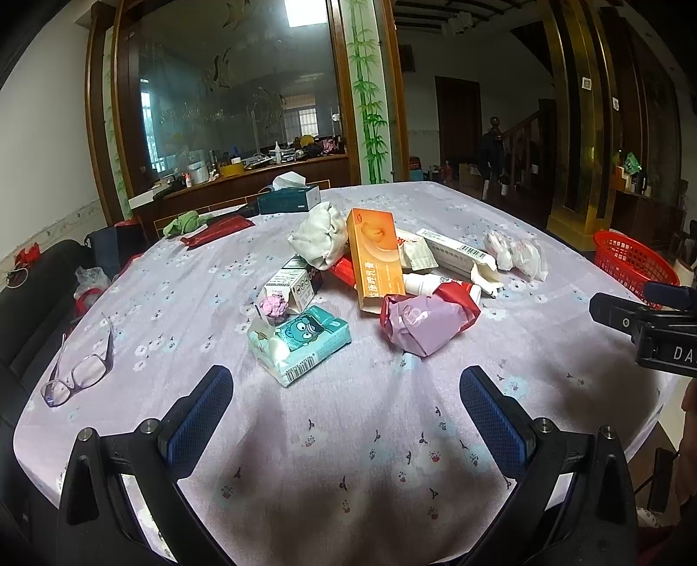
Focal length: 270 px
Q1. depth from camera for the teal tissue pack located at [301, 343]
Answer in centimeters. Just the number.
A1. 21.4

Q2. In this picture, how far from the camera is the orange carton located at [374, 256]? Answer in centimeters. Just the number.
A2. 25.1

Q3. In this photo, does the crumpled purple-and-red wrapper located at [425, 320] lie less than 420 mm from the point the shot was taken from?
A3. yes

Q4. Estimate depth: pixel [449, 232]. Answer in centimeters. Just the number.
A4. 43.5

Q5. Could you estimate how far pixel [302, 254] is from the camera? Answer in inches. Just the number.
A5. 10.6

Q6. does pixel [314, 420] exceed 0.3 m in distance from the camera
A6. no

